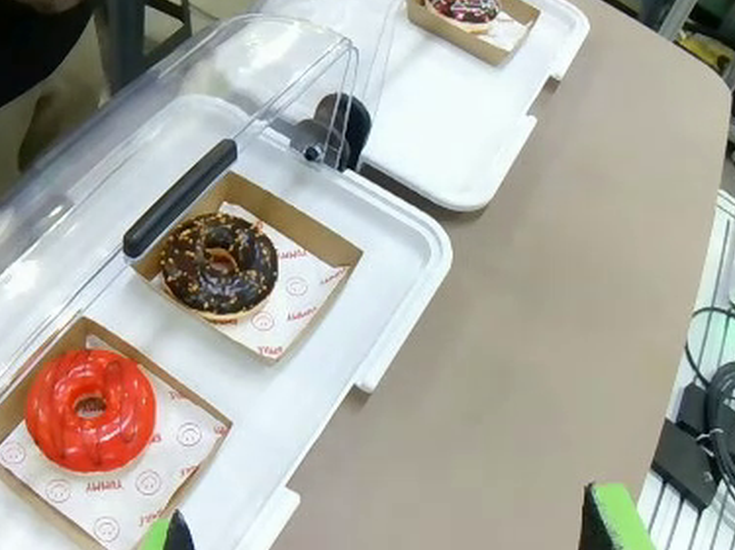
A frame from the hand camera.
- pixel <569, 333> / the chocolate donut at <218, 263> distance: 318 mm
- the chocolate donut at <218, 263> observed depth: 547 mm
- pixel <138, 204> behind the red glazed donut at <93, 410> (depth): 129 mm
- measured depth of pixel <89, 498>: 448 mm
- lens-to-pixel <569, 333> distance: 630 mm
